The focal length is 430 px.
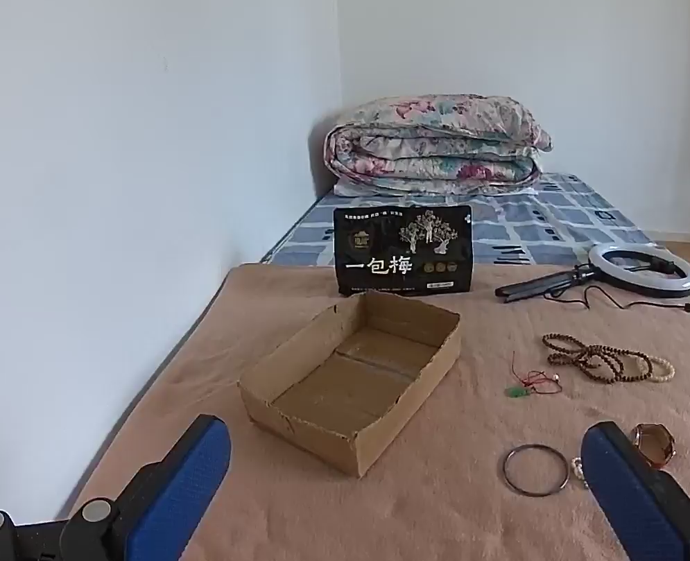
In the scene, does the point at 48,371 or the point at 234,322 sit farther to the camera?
the point at 234,322

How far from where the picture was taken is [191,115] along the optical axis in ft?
2.216

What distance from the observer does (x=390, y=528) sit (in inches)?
13.26

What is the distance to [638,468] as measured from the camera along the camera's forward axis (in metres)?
0.070

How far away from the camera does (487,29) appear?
4.833 ft

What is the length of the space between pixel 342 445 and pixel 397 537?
0.326 feet

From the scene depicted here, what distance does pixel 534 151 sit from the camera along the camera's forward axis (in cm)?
124.6

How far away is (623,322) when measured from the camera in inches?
22.94

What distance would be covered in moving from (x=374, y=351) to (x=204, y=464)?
0.496 meters

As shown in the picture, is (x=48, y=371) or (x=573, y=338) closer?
(x=48, y=371)

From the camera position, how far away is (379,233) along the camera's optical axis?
27.91 inches

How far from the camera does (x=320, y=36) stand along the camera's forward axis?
53.24 inches

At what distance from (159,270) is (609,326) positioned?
27.80 inches

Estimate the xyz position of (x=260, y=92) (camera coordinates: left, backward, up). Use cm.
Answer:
(21.0, -93.7, 44.4)

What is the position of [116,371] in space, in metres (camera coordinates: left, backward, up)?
(0.312, -0.511, -0.117)

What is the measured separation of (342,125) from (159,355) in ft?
3.087

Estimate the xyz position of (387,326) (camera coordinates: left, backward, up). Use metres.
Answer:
(-0.063, -0.623, -0.068)

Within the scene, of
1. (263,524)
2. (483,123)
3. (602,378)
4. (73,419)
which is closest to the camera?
(263,524)

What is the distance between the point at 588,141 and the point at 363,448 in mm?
1757

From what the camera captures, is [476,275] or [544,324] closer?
[544,324]

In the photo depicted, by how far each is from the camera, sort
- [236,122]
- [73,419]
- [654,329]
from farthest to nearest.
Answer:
1. [236,122]
2. [654,329]
3. [73,419]

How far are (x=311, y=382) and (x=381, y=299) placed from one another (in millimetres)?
162

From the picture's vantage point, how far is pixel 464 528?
325 millimetres
